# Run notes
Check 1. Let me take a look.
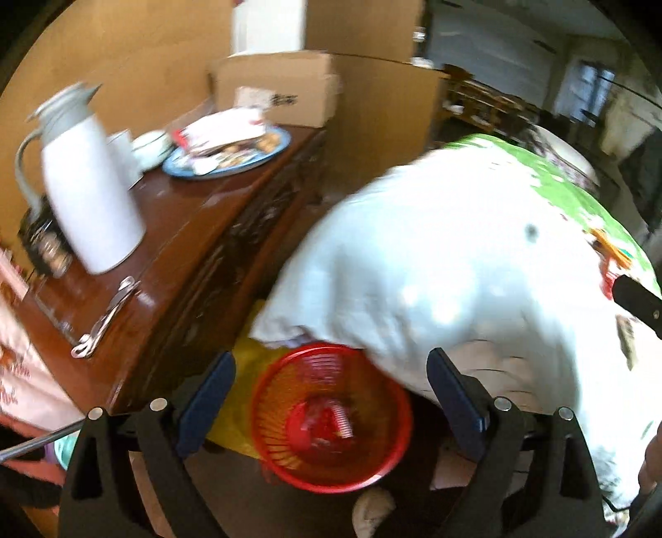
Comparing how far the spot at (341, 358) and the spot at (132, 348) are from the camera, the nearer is the spot at (132, 348).
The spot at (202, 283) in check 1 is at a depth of 15 inches.
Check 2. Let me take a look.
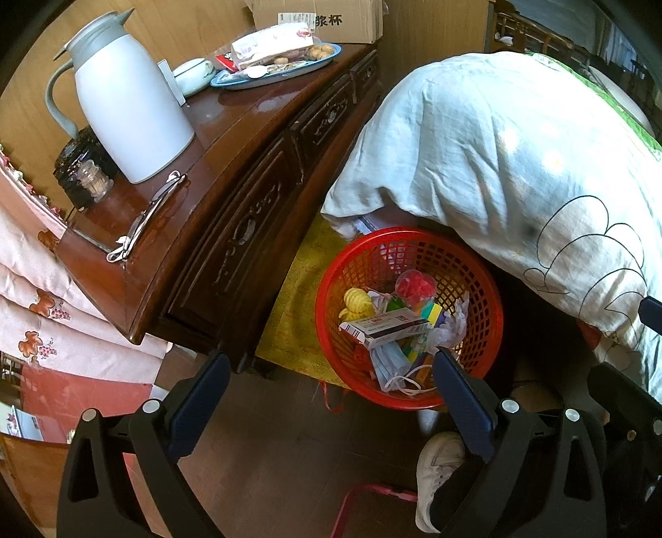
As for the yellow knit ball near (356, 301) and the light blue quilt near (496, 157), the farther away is the yellow knit ball.
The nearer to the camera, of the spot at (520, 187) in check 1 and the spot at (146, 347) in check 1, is the spot at (146, 347) in check 1.
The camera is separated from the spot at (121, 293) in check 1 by 10 inches.
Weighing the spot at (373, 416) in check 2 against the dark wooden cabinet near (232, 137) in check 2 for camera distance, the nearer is the dark wooden cabinet near (232, 137) in check 2.
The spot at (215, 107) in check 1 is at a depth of 27 inches.
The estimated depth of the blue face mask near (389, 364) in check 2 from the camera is 11 inches.
